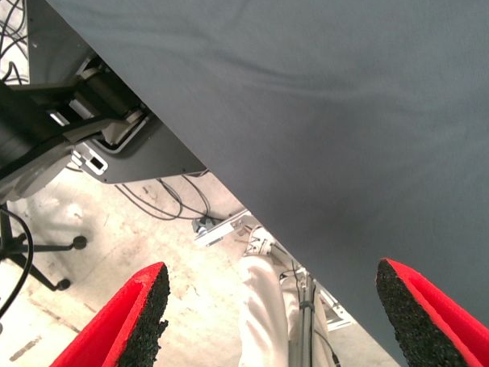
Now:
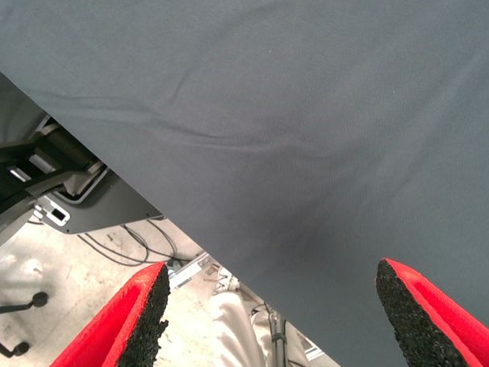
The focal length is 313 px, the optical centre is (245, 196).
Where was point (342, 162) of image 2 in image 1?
[451, 120]
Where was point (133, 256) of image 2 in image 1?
[167, 210]
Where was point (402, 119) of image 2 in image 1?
out of view
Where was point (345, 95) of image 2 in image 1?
[480, 22]
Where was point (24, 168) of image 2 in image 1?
[64, 113]
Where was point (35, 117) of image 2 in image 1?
[76, 60]
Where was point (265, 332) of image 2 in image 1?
[293, 299]
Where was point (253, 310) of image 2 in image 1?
[282, 275]
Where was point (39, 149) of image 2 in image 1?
[79, 94]
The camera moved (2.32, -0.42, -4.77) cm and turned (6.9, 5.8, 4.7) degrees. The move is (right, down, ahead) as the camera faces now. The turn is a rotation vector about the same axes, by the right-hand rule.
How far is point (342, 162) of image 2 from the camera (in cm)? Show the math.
Match in image 1: (451, 120)
Lens distortion: small
With the camera's turn undone = (451, 120) rotated by (-6.9, -5.8, -4.7) degrees = (399, 148)
Parallax in x = 399 − 342 = 57 px
Pixels from centre = 399 − 245 = 154 px
Depth = (focal length × move right − pixels from centre × move ahead) / parallax = (313 × 2.32 − 154 × (-4.77)) / 57 = (726.16 − (-734.58)) / 57 = 1460.74 / 57 = 25.6 cm
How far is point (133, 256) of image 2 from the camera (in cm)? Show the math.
Match in image 1: (167, 210)
Lens distortion: small
With the camera's turn undone = (167, 210) rotated by (-6.9, -5.8, -4.7) degrees = (134, 257)
Parallax in x = 134 − 133 = 1 px, too small to triangulate
Depth by eye ≈ 142.7 cm
